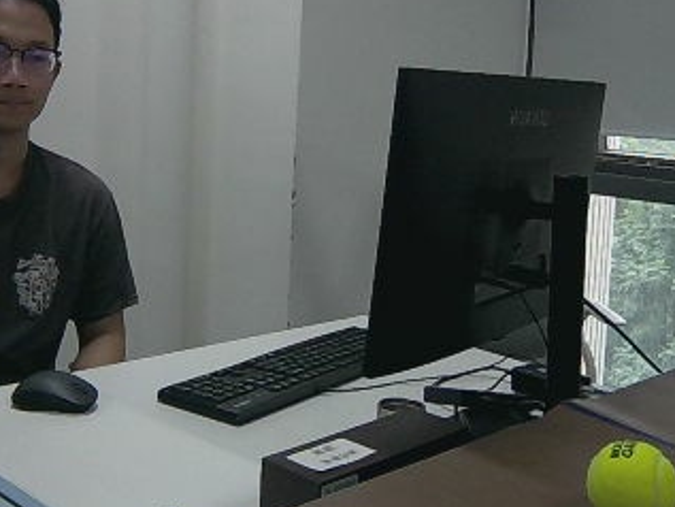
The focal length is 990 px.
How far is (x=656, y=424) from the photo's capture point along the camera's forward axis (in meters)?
1.004

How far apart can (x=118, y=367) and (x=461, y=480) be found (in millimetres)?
726

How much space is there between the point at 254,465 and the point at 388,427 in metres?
0.160

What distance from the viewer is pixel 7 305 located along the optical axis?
159.0 centimetres

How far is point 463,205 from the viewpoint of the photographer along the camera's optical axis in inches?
41.82

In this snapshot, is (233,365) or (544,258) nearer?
(544,258)

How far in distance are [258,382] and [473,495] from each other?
56.0 cm

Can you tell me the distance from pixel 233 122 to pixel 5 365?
97.8 centimetres

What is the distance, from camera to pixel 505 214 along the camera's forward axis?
1142 millimetres

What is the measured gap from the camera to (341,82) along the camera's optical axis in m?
2.354

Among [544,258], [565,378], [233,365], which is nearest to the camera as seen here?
[565,378]

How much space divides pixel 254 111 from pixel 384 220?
1.449m

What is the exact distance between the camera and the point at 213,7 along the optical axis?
94.47 inches

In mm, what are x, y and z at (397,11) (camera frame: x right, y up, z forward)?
(150, 610, 2452)

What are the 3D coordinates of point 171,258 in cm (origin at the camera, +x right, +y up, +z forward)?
(-42.5, -1.2, 256.2)

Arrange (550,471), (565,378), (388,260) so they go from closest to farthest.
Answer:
(550,471), (388,260), (565,378)

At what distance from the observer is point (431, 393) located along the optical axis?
1.254 metres

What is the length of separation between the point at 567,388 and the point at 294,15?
4.402 ft

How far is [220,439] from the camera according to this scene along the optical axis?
3.893ft

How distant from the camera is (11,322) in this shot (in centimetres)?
159.9

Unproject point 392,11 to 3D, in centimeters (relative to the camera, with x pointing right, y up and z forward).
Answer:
(13.9, 60.7, 244.0)
